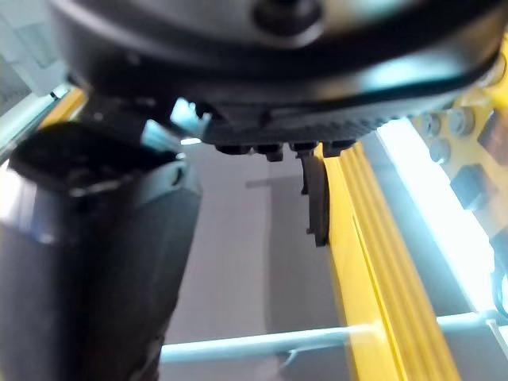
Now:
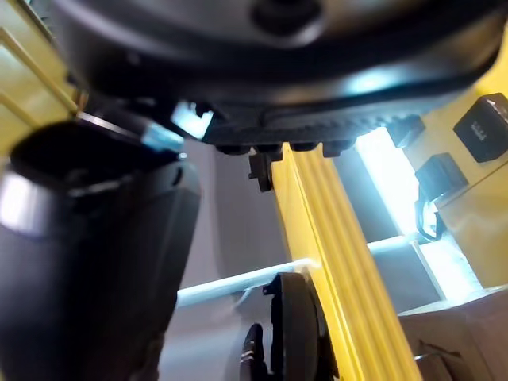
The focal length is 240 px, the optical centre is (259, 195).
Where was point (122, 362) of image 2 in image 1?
on the gripper
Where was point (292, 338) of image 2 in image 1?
out of view
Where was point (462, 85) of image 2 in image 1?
on the gripper
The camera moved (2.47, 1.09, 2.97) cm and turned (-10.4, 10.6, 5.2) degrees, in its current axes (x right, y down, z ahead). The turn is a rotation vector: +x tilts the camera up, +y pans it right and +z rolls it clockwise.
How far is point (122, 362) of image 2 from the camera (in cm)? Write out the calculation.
Same point in image 1: it moves with the camera, so can't triangulate
Estimated depth ~ 5.8 cm
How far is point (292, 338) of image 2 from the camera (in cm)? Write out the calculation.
Same point in image 1: out of view, so can't triangulate
Estimated depth ~ 20.8 cm
